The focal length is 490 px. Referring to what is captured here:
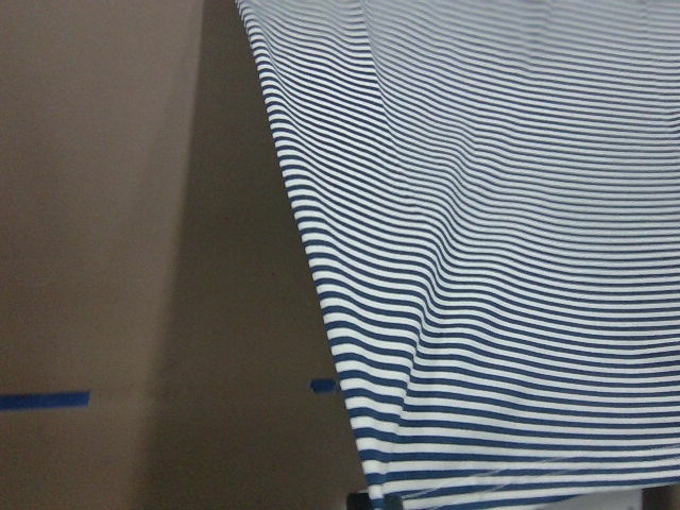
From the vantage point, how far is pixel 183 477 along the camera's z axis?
0.338 metres

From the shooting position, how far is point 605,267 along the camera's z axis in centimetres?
29.8

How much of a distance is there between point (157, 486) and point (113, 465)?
3.2 centimetres

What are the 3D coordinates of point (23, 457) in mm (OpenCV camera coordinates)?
(-203, 128, 314)

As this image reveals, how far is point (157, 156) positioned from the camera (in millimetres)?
338

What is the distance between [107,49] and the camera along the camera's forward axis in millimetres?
330

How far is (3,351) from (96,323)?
0.056 metres

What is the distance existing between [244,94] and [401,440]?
262 millimetres

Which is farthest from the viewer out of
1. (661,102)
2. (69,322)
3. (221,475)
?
(661,102)

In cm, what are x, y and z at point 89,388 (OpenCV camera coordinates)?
(-16.5, 8.6, 32.5)

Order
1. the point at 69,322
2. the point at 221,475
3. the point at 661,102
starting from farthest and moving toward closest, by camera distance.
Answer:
1. the point at 661,102
2. the point at 221,475
3. the point at 69,322

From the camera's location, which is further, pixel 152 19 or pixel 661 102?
pixel 661 102

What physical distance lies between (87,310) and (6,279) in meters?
0.052

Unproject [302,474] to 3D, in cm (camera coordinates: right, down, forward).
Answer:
(-2.8, 15.6, 35.7)

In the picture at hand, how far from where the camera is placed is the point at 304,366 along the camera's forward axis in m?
0.358

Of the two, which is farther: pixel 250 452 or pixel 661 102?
pixel 661 102

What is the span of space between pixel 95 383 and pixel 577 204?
33.9 centimetres

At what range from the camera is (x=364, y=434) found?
175 mm

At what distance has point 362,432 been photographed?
0.574 ft

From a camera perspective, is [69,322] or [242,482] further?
[242,482]

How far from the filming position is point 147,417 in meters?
0.333

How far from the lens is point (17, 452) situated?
0.313m

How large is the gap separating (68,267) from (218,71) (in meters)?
0.166
